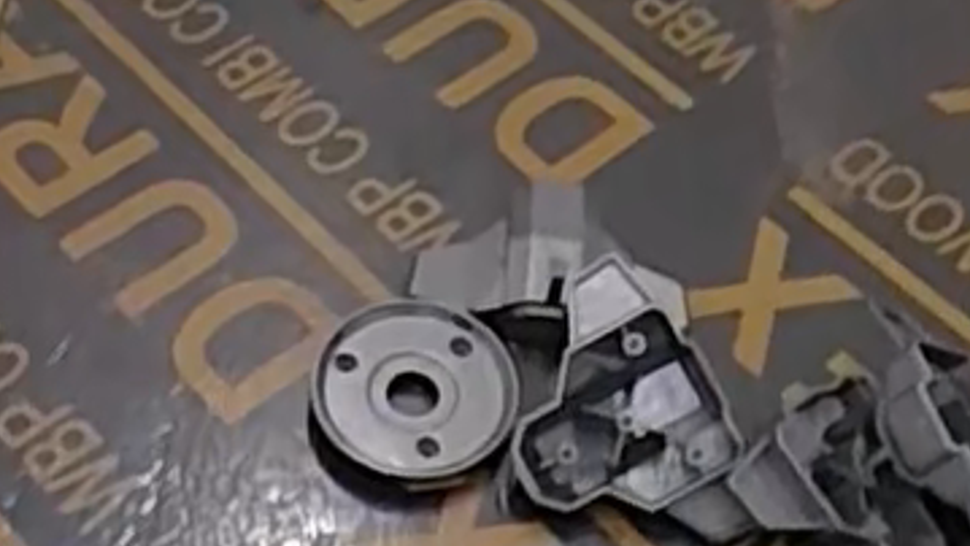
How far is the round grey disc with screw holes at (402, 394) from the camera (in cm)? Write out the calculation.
Endpoints: (310, 394), (519, 394)
True size: about 4.5 cm
Size in the image = 519 - 310 = 209 px
Focal length: about 1580 px
Depth = focal length * true size / size in the image = 1580 * 4.5 / 209 = 34.0 cm
